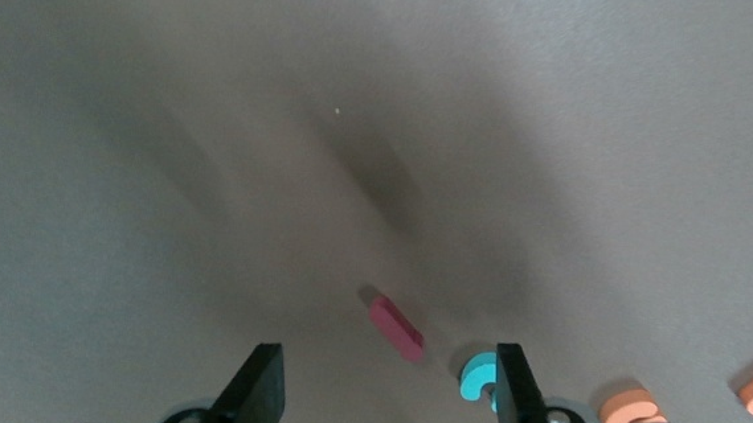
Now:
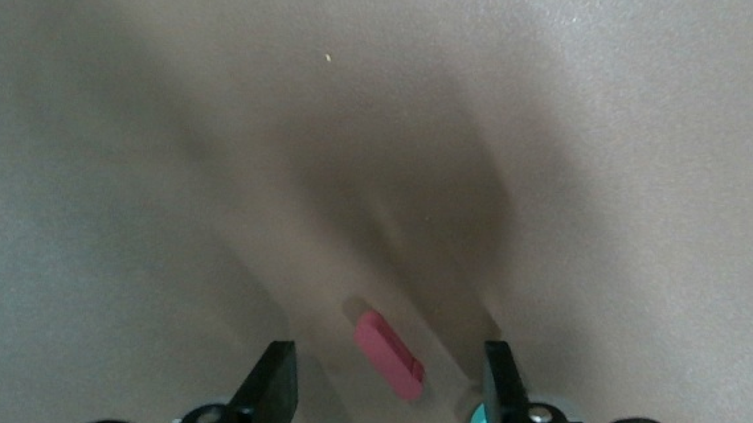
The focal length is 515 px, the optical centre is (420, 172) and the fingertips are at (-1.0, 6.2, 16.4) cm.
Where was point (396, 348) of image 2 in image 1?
[401, 322]
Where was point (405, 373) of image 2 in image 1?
[409, 341]
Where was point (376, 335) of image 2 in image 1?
[385, 313]
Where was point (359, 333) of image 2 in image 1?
[372, 313]
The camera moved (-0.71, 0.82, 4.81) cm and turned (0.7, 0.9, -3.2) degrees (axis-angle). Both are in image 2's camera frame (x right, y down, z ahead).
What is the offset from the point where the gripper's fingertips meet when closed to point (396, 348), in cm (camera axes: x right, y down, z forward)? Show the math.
Match in image 1: (401, 322)
Lens distortion: small
Corrected for the turn = (401, 322) rotated by (-0.7, -0.9, 3.2) degrees = (384, 327)
Shift in y = 327 - 348 = -21 px
Pixels from centre = 327 - 172 = 155 px
Depth = (focal length * move down - pixels from centre * move ahead) / shift = (515 * 0.82 - 155 * 4.81) / (-21) = (422.3 - 745.55) / (-21) = -323.25 / (-21) = 15.4 cm
Right of the camera = (x - centre x) * depth / focal length = (396 - 420) * 15.4 / 515 = -0.7 cm
Down from the camera = (y - centre y) * depth / focal length = (348 - 172) * 15.4 / 515 = 5.3 cm
From the fingertips = (right, down, depth) - fingertips = (-0.7, 5.3, 15.4) - (-1.0, 6.2, 16.4) = (0.3, -0.9, -1.0) cm
Between the fingers? yes
